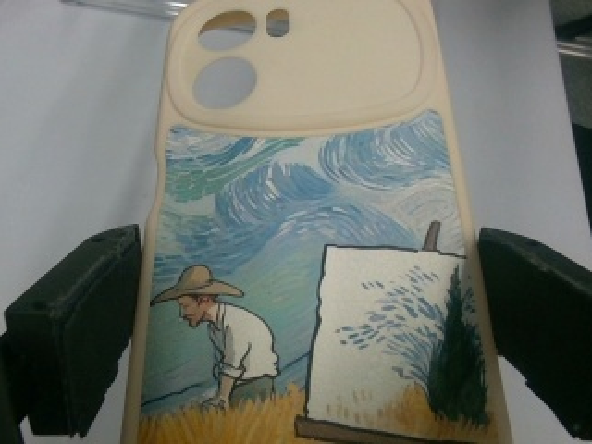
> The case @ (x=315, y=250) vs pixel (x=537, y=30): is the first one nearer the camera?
yep
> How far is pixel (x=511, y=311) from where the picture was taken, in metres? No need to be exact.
0.08 metres
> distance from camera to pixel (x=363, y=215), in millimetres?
87 millimetres
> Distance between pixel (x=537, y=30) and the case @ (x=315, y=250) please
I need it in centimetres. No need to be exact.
34 centimetres
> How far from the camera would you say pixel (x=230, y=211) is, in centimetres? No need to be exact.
9 centimetres
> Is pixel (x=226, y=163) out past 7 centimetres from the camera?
yep
